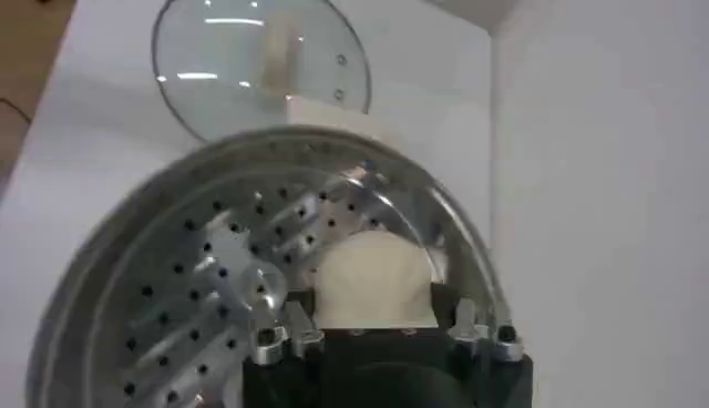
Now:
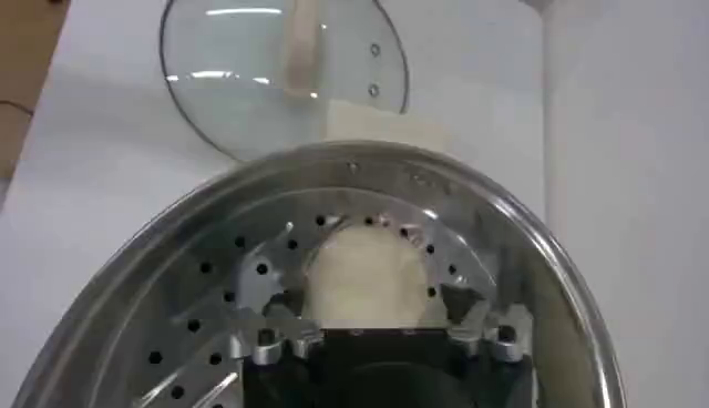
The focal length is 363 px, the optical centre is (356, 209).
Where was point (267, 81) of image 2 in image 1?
[248, 84]
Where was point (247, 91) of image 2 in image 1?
[228, 92]
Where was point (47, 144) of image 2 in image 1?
[51, 131]
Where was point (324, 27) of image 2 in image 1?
[300, 39]
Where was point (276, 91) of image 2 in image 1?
[254, 92]
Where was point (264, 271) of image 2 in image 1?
[236, 230]
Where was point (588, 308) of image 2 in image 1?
[483, 259]
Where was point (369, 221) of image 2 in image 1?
[323, 196]
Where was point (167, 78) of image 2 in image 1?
[157, 78]
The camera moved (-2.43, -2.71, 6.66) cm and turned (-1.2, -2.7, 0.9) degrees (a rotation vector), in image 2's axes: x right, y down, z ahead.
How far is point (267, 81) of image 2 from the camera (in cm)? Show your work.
Match in image 1: (248, 84)
Lens distortion: small
Corrected for the turn = (248, 84) rotated by (1.2, 2.7, -0.9) degrees = (264, 79)
Parallax in x = 264 - 267 = -3 px, too small to triangulate
Depth ≈ 41.4 cm
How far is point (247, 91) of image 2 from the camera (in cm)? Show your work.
Match in image 1: (228, 92)
Lens distortion: small
Corrected for the turn = (228, 92) rotated by (1.2, 2.7, -0.9) degrees = (244, 87)
Parallax in y = 87 - 91 = -4 px, too small to triangulate
Depth ≈ 40.5 cm
